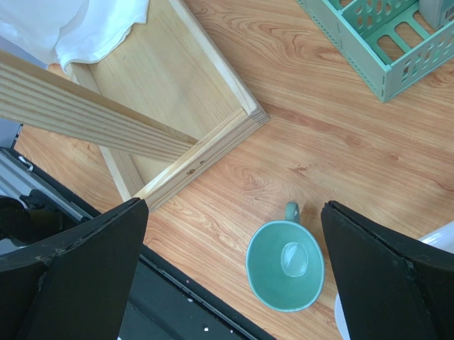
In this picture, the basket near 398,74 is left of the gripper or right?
Right.
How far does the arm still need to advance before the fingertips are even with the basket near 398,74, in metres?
0.188 m.
